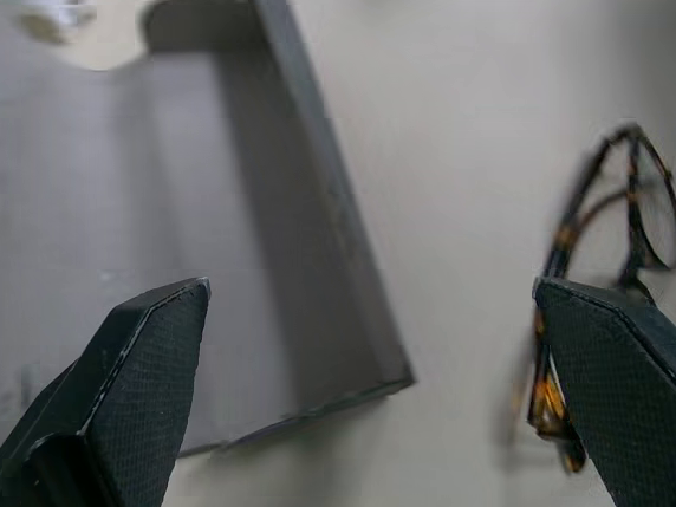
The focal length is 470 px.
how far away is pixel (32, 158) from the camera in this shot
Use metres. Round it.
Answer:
The depth is 0.13 m.
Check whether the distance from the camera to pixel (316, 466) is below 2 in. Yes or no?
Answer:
no
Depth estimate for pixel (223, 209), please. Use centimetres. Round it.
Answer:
16 cm.
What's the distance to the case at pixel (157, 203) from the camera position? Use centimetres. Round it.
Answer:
About 15 cm from the camera.
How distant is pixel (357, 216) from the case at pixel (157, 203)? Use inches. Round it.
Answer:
Close to 3 in.
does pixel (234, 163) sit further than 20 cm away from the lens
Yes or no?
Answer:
no
